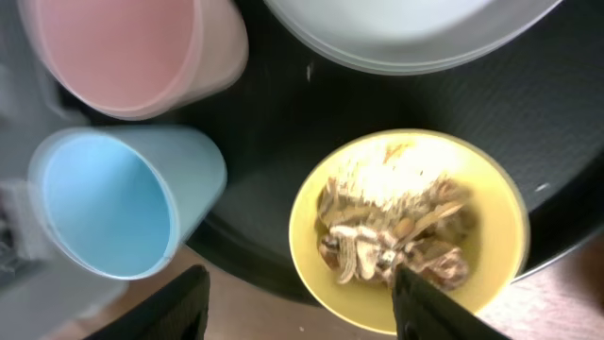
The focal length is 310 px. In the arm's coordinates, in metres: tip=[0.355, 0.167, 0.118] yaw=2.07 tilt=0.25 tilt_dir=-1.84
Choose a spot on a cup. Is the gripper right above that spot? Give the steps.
Cup: pixel (128, 182)
Where the gripper would land: (329, 184)
Gap right in the image: about -0.120 m
Gap up in the image: about 0.003 m
Image right, in the arm's axes = (cos(yaw), sin(yaw)) = (cos(2.07), sin(2.07)) = (-0.479, 0.878)
Image up, in the arm's axes = (-sin(yaw), cos(yaw)) = (-0.878, -0.479)
Move = gap right * image right + gap up * image up = -0.120 * (-0.479, 0.878) + 0.003 * (-0.878, -0.479) = (0.055, -0.107) m
New position = tip + move = (0.355, 0.167) + (0.055, -0.107) = (0.410, 0.060) m
Length of the move = sqrt(0.055^2 + (-0.107)^2) = 0.120 m
Lined up (within 0.02 m)? 0.120 >= 0.02, so no
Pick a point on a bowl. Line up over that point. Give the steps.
Bowl: pixel (495, 245)
Where the gripper would land: (329, 184)
Gap right in the image: about 0.094 m
Gap up in the image: about -0.025 m
Image right, in the arm's axes = (cos(yaw), sin(yaw)) = (cos(2.07), sin(2.07)) = (-0.479, 0.878)
Image up, in the arm's axes = (-sin(yaw), cos(yaw)) = (-0.878, -0.479)
Move = gap right * image right + gap up * image up = 0.094 * (-0.479, 0.878) + (-0.025) * (-0.878, -0.479) = (-0.023, 0.095) m
New position = tip + move = (0.355, 0.167) + (-0.023, 0.095) = (0.332, 0.262) m
Length of the move = sqrt((-0.023)^2 + 0.095^2) = 0.098 m
Lined up before moving (within 0.02 m)? 0.098 >= 0.02, so no
